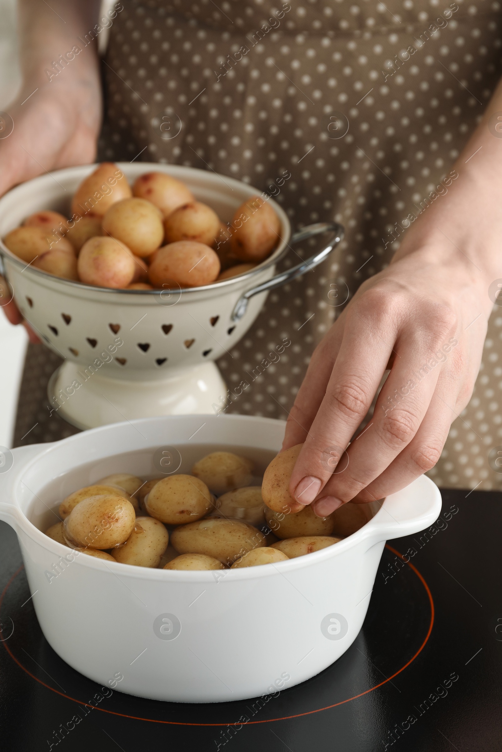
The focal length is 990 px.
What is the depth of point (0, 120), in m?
0.707
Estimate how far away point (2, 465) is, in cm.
50.1
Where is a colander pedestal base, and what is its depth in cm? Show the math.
Pixel: (133, 395)
Endpoints: (49, 399), (225, 390)
Apparent size = √((225 - 49)² + (399 - 390)²) = 176 px
True size ≈ 11.5 cm
Distance from the camera = focal length · true size / apparent size = 990 · 11.5 / 176 = 64.7 cm
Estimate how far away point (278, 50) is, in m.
0.692
